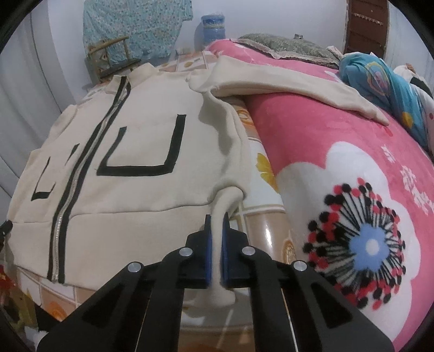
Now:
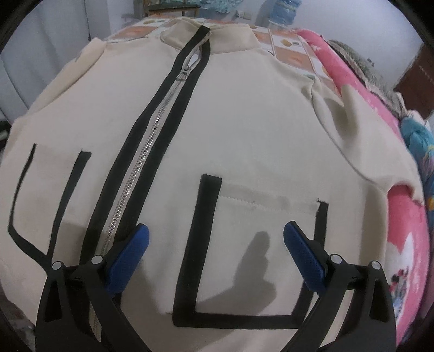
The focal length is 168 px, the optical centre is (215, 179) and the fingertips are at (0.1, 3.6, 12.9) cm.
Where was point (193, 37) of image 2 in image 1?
[120, 84]
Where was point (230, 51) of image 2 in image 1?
[140, 82]
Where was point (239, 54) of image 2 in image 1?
[146, 81]
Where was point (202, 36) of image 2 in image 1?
[124, 82]
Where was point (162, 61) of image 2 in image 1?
[107, 102]
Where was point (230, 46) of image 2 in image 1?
[139, 80]
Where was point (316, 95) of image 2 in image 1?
[192, 77]
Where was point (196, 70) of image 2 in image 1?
[124, 99]
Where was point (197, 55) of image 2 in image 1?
[125, 93]
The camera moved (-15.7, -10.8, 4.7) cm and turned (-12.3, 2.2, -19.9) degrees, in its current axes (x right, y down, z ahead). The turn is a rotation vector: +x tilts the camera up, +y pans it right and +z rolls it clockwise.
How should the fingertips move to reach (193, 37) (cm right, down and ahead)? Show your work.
In image 1: (120, 84)
Lens distortion: too large to triangulate
Depth ≈ 18.8 cm
Right of the camera ≈ -3.5 cm
Down from the camera ≈ -22.2 cm
From the fingertips = (right, down, depth) − fingertips = (-3.5, -22.2, 18.8) − (0.1, 3.6, 12.9) = (-3.6, -25.8, 5.9) cm
Is that point where the fingertips would close? no
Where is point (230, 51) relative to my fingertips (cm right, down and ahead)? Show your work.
In image 1: (140, 82)
Lens distortion: too large to triangulate
Depth ≈ 20.6 cm
Right of the camera ≈ 2.3 cm
Down from the camera ≈ -20.3 cm
From the fingertips = (right, down, depth) − fingertips = (2.3, -20.3, 20.6) − (0.1, 3.6, 12.9) = (2.2, -23.9, 7.7) cm
Is that point where the fingertips would close? no
